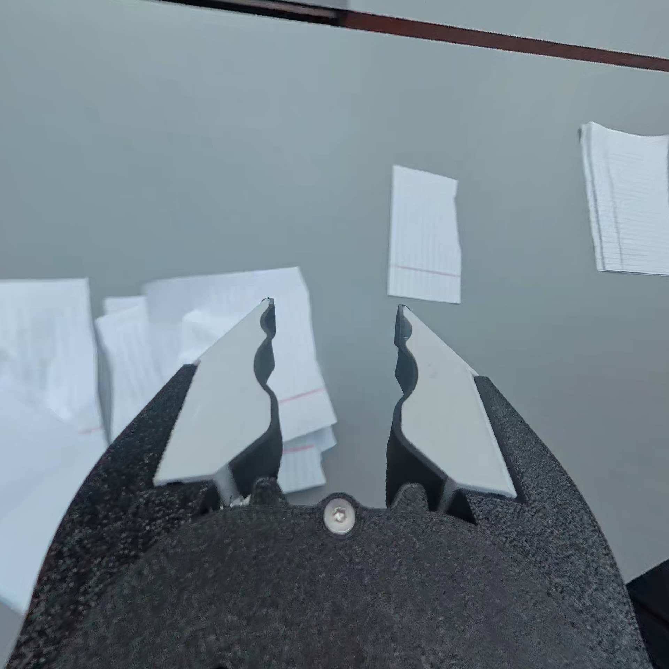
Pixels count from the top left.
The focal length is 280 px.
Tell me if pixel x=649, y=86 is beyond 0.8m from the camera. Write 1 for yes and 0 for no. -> 0
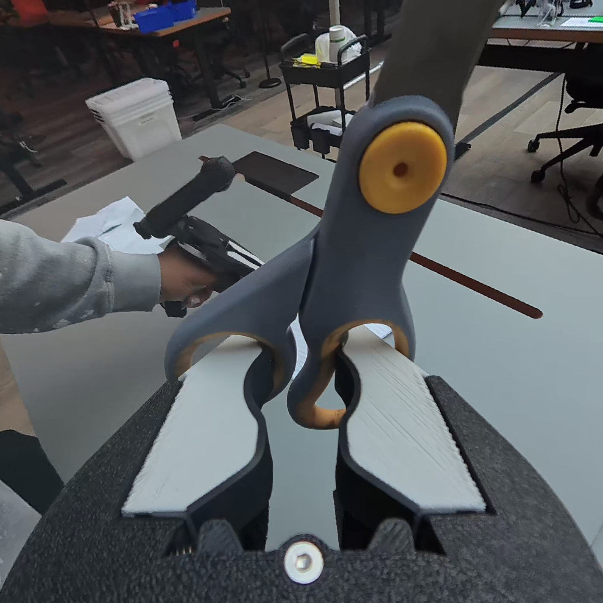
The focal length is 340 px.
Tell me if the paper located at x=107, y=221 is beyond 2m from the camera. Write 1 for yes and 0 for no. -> 0
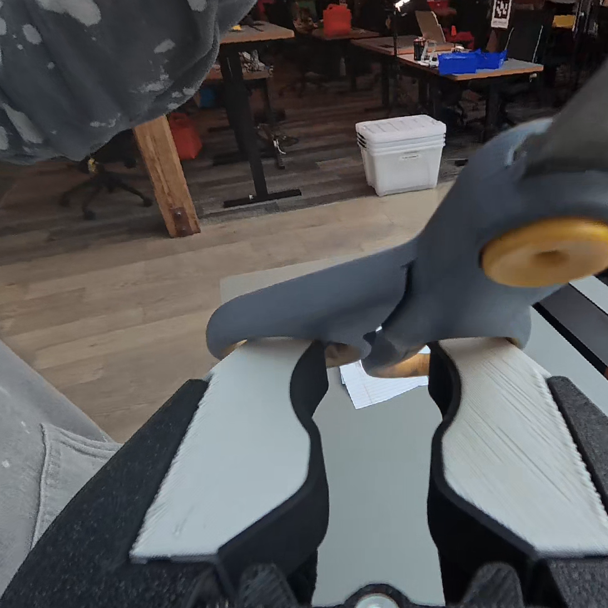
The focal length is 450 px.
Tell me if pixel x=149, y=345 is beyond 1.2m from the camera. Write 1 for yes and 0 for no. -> 1
